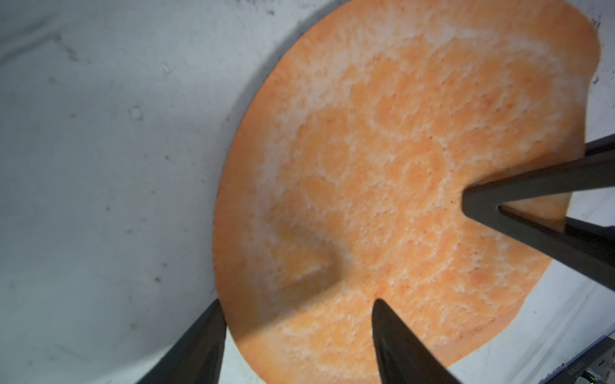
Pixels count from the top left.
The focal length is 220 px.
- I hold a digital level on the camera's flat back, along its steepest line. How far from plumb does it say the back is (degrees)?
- 65 deg
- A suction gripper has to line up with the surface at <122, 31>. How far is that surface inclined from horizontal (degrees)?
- 0 deg
